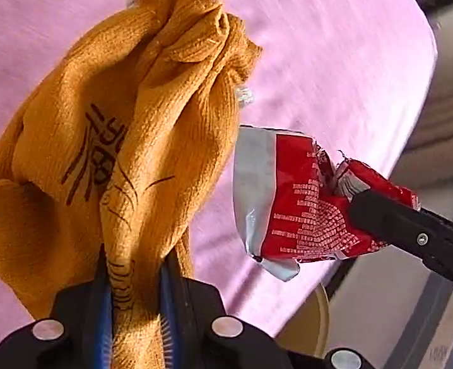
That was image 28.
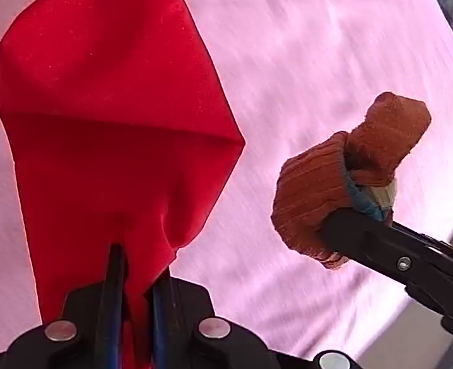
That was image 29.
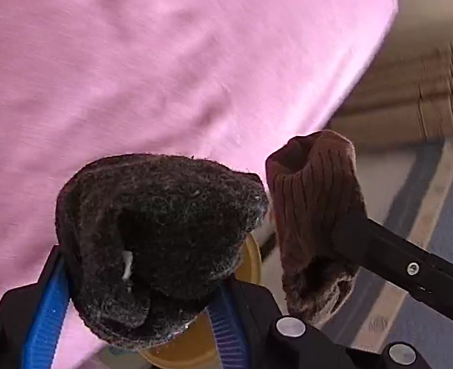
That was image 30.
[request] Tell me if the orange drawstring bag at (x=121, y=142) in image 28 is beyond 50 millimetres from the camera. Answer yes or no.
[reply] yes
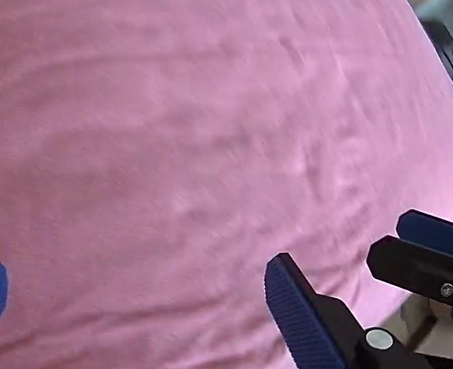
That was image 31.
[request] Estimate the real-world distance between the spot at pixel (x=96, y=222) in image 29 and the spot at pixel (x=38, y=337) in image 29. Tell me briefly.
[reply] Roughly 41 millimetres.
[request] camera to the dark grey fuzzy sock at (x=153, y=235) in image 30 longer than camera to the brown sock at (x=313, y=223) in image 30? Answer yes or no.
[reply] no
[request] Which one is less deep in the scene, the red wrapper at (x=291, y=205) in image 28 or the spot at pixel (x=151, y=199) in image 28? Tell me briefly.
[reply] The spot at pixel (x=151, y=199) in image 28, I think.
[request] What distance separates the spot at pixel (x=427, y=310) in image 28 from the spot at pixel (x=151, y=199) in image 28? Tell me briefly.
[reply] 837 millimetres or so.
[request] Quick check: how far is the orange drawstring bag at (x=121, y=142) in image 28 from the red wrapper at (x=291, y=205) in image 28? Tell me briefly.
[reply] The distance is about 101 millimetres.
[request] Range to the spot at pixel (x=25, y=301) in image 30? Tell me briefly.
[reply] Depth: 77 millimetres.
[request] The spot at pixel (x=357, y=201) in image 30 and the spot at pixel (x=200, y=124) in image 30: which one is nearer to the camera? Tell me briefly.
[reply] The spot at pixel (x=357, y=201) in image 30 sits closer.
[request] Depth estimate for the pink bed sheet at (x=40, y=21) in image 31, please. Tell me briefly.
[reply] The camera is 334 millimetres from the pink bed sheet at (x=40, y=21) in image 31.
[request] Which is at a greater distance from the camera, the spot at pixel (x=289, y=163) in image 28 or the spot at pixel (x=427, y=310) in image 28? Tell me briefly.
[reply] My answer is the spot at pixel (x=427, y=310) in image 28.
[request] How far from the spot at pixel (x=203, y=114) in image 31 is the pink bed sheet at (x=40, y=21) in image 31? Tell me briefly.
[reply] About 194 millimetres.
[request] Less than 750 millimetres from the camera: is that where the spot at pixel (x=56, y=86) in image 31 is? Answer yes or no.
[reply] yes
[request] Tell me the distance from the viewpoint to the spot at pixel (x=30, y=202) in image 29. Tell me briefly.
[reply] Around 106 millimetres.
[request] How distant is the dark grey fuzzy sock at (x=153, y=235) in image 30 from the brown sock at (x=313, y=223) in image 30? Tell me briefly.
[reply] Roughly 115 millimetres in a straight line.
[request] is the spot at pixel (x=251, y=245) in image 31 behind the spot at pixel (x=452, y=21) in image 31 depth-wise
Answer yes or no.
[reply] no
